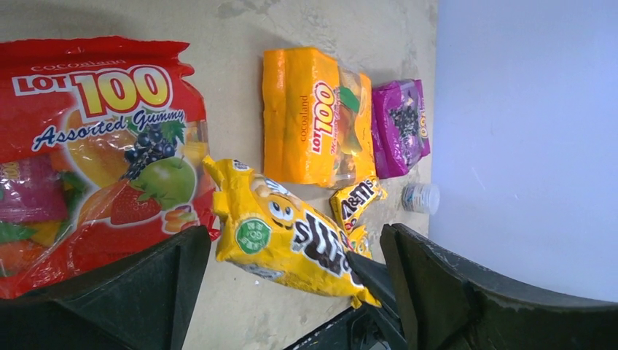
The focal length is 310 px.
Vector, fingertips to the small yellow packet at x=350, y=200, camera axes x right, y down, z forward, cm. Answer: (6.0, 0.6, 29.6)
